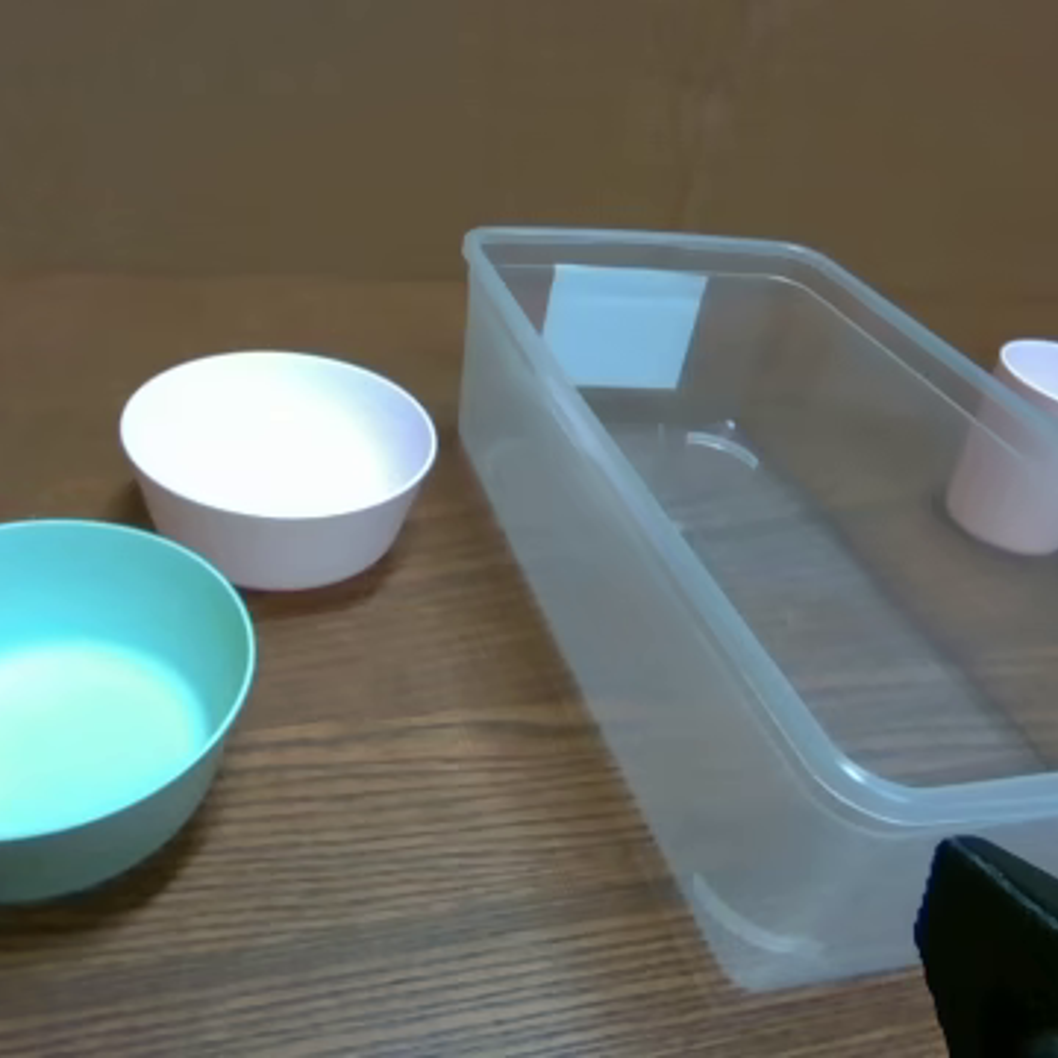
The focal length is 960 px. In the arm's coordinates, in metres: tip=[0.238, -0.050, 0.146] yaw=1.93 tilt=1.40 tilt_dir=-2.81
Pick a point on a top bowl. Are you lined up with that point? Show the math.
Top bowl: pixel (277, 442)
Where the gripper would land if lowered straight down: below the picture
Error right in the picture ≈ -0.058 m
Error up in the picture ≈ 0.302 m
Picture right, in the arm's axes = (cos(yaw), sin(yaw)) = (cos(1.93), sin(1.93)) = (-0.352, 0.936)
Picture up, in the arm's axes = (-sin(yaw), cos(yaw)) = (-0.936, -0.352)
Move = error right × picture right + error up × picture up = -0.058 × (-0.352, 0.936) + 0.302 × (-0.936, -0.352) = (-0.262, -0.161) m
Target = tip + move = (0.238, -0.050) + (-0.262, -0.161) = (-0.024, -0.211) m
Distance to move = √((-0.262)² + (-0.161)²) = 0.308 m
Lined up (within 0.02 m)? 0.308 ≥ 0.02, so no
